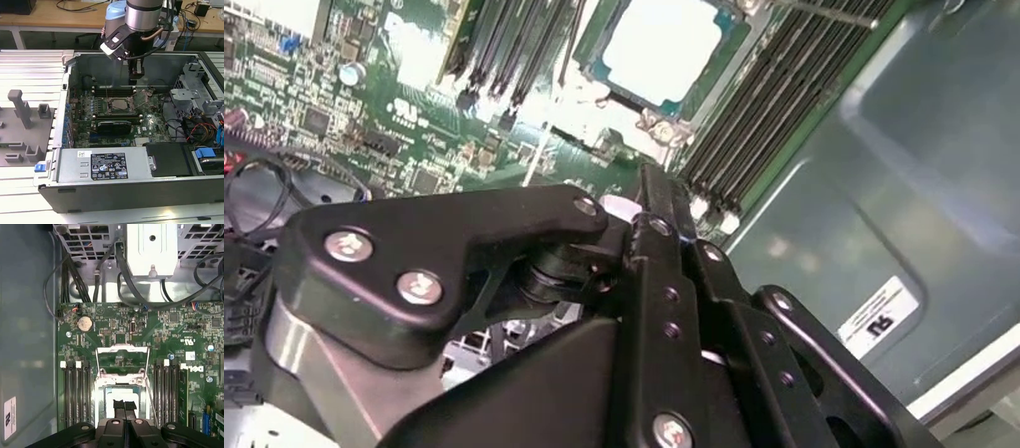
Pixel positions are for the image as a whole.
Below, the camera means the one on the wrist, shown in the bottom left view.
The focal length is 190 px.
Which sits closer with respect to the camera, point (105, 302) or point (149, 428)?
point (149, 428)

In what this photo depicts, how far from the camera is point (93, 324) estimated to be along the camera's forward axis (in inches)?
10.27

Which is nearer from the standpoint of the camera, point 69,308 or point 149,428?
point 149,428

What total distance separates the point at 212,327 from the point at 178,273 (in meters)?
0.09

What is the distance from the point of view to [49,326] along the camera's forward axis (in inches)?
9.50

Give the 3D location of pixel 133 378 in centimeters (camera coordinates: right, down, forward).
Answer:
(2.9, 5.8, 25.2)

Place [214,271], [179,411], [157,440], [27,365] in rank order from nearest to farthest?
1. [157,440]
2. [27,365]
3. [179,411]
4. [214,271]

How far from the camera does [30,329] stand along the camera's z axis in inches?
7.52

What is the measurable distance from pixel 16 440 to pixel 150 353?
7.11 inches

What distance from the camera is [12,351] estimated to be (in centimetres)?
15.8

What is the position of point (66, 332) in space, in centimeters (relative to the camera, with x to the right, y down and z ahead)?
(-6.5, -0.6, 26.2)

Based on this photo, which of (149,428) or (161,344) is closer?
(149,428)

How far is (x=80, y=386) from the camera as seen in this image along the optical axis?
0.846ft

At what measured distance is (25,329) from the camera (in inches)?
7.09

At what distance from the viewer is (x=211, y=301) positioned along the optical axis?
0.858 feet

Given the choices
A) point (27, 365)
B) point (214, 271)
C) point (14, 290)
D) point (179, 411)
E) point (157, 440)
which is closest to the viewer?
point (157, 440)

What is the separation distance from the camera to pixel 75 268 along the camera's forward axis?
270 mm

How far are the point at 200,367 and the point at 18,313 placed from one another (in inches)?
9.23

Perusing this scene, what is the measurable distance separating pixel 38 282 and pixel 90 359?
11.9 centimetres

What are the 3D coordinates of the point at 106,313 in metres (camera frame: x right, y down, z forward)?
(-0.007, -0.032, 0.260)

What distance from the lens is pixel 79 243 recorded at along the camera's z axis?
0.22 meters

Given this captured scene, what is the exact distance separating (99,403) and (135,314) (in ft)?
0.44

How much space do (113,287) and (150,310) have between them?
0.06 m
